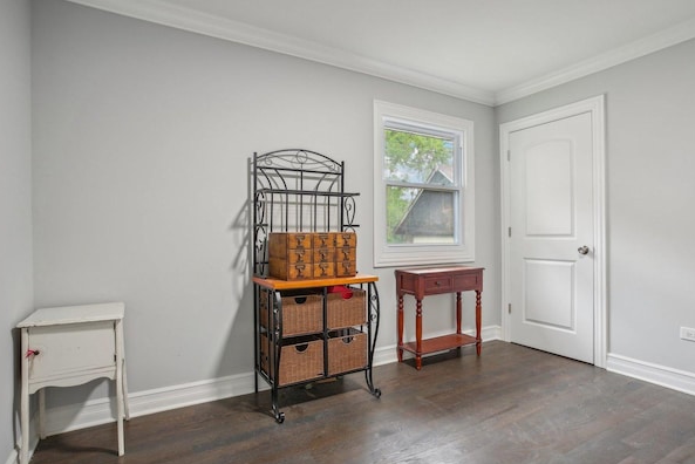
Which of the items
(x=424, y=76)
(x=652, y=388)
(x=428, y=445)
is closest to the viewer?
(x=428, y=445)

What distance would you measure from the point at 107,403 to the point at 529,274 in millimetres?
3507

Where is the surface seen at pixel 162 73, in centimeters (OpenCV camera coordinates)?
(-116, -99, 245)

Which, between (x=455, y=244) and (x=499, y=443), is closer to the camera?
(x=499, y=443)

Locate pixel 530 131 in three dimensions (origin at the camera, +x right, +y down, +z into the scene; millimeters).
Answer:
(1730, -948, 3740)

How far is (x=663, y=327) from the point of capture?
9.34ft

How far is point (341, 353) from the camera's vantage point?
8.54 ft

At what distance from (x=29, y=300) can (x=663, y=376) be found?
159 inches

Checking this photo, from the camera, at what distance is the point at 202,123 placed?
101 inches

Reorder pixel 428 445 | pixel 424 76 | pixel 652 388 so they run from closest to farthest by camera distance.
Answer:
1. pixel 428 445
2. pixel 652 388
3. pixel 424 76

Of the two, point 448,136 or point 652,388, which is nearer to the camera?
point 652,388

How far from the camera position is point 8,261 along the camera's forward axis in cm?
173

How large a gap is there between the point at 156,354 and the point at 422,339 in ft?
7.08

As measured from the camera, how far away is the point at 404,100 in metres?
3.48

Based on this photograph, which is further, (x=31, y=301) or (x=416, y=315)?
(x=416, y=315)

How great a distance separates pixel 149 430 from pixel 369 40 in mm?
2906

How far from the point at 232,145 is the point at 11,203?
125 cm

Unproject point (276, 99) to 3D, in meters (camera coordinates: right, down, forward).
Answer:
(-0.52, -0.96, 2.83)

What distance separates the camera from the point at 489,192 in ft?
13.2

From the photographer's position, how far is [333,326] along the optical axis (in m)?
2.56

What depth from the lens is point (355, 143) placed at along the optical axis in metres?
3.19

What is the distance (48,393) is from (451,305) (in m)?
3.08

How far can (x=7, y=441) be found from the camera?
166cm
